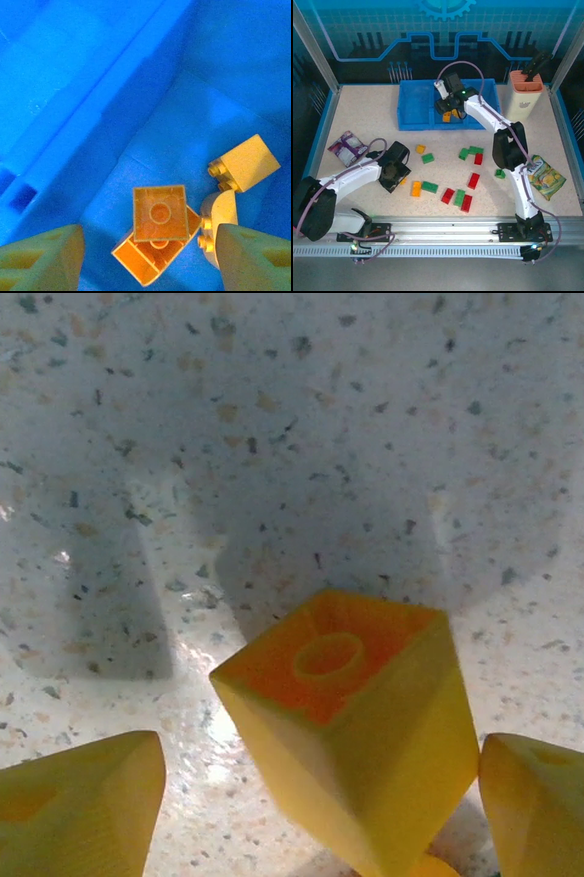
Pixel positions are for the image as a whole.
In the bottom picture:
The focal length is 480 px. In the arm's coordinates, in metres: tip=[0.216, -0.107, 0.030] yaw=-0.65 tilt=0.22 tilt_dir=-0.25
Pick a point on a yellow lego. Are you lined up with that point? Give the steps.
Yellow lego: at (349, 719)
Where the gripper would land: (319, 758)
Gap right in the picture ≈ 0.001 m
Gap up in the picture ≈ 0.020 m
Picture right, in the arm's axes = (cos(yaw), sin(yaw)) = (cos(-0.65), sin(-0.65)) = (0.796, -0.605)
Picture up, in the arm's axes = (-sin(yaw), cos(yaw)) = (0.605, 0.796)
Move = gap right * picture right + gap up * picture up = 0.001 * (0.796, -0.605) + 0.020 * (0.605, 0.796) = (0.013, 0.015) m
Goal = tip + move = (0.216, -0.107) + (0.013, 0.015) = (0.229, -0.092) m
Distance to move = sqrt(0.013^2 + 0.015^2) = 0.01985 m
Lined up (within 0.02 m)? 0.01985 < 0.02, so yes
